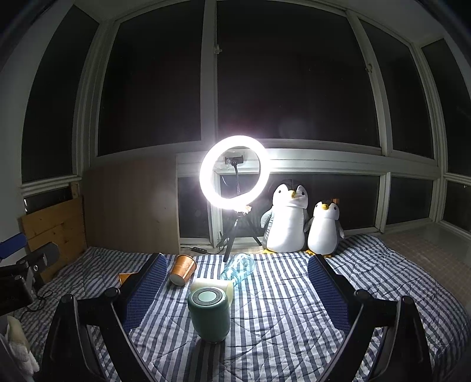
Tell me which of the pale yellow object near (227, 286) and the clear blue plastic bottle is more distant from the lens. the clear blue plastic bottle
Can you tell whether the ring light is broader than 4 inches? yes
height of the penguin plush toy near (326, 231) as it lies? 7 inches
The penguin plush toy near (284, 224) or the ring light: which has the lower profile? the penguin plush toy
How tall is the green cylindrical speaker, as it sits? 4 inches
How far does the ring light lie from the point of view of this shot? 25 inches
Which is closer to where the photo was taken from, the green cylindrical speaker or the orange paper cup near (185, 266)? the green cylindrical speaker
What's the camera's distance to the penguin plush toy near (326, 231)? 23 inches
